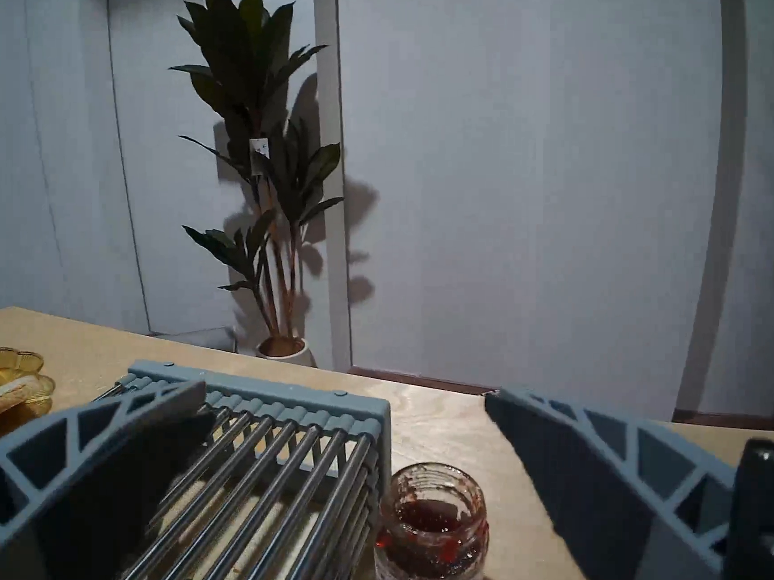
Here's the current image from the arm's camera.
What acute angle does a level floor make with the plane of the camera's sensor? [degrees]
71 degrees

